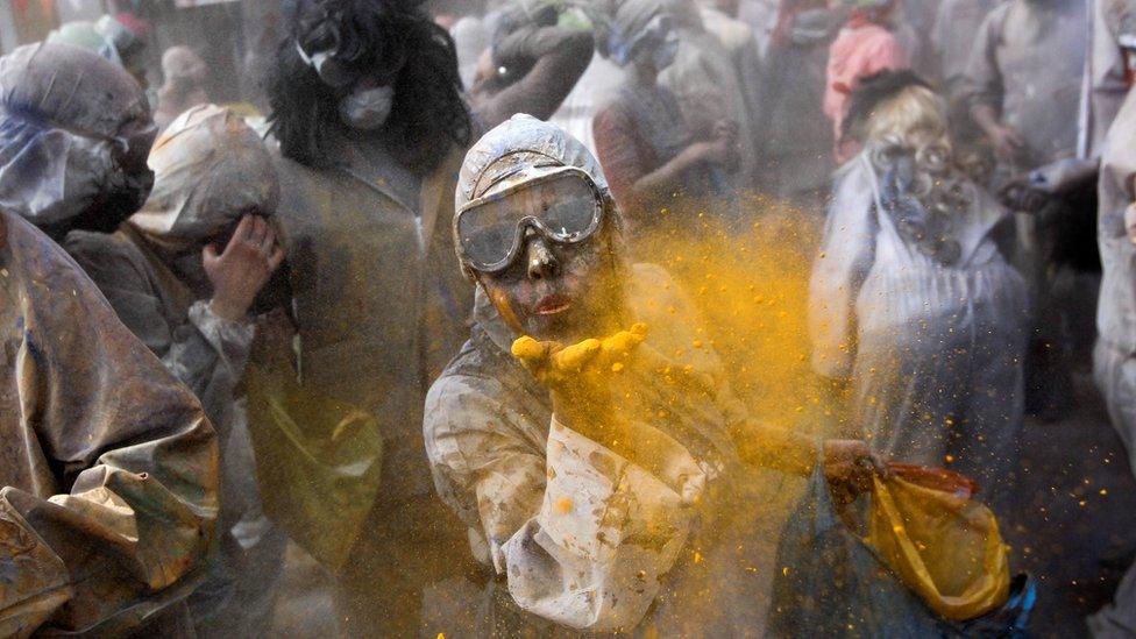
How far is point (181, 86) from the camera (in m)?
4.254
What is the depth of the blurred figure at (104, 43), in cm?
435.9
